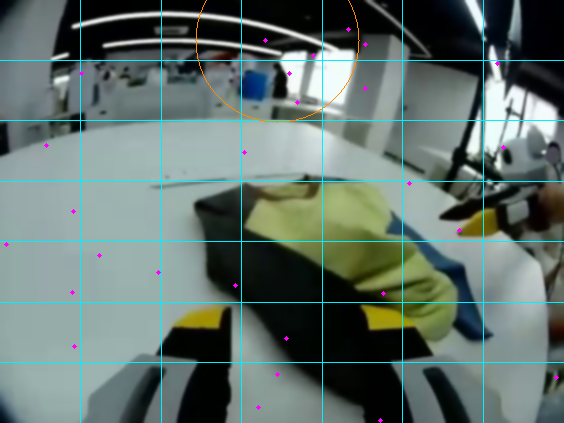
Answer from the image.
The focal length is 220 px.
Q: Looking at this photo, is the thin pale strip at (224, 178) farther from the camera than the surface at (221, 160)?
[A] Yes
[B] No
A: B
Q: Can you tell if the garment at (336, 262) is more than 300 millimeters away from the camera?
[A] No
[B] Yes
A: A
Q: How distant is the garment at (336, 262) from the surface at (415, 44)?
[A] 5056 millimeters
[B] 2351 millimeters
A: A
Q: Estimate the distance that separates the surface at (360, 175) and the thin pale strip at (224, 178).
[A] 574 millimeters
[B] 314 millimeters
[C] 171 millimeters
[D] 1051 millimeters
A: B
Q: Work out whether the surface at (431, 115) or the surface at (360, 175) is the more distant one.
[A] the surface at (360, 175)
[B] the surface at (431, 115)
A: B
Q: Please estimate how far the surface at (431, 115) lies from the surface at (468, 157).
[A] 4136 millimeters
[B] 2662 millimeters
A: A
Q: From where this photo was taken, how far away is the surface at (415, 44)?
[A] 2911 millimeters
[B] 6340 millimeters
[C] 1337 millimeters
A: A
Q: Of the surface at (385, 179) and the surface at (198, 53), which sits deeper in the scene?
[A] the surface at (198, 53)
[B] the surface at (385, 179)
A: A
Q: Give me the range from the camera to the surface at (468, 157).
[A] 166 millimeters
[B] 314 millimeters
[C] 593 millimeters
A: C
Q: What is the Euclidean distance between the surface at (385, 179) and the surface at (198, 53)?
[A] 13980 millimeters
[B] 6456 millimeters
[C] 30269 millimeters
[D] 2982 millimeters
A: B
